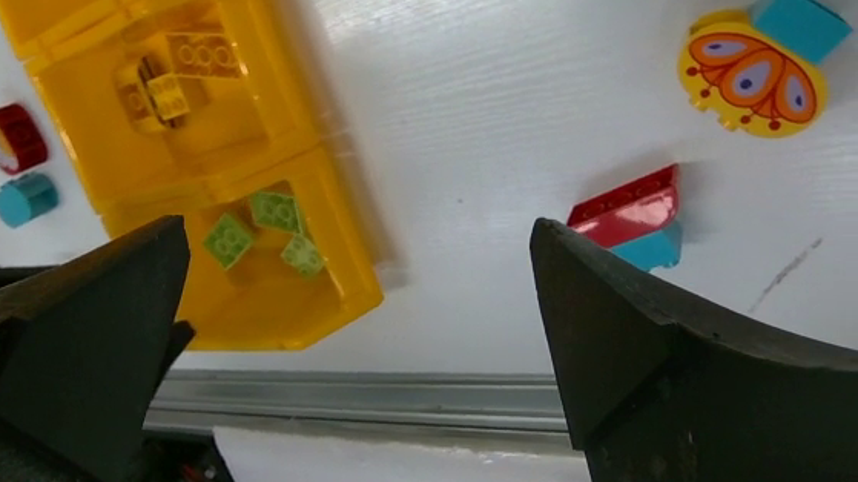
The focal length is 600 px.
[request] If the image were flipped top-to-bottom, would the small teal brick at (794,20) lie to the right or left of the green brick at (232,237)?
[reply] right
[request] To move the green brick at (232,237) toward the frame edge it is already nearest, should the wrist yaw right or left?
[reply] right
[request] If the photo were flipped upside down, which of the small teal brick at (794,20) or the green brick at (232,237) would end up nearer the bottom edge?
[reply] the small teal brick
